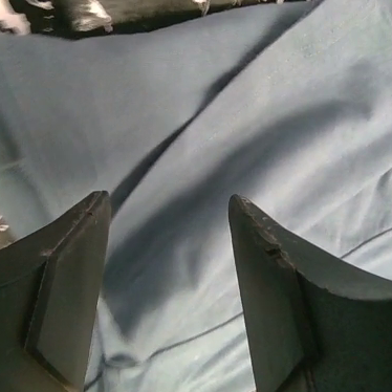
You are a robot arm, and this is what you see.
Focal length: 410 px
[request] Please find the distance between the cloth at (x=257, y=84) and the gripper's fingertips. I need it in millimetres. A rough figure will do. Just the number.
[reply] 75
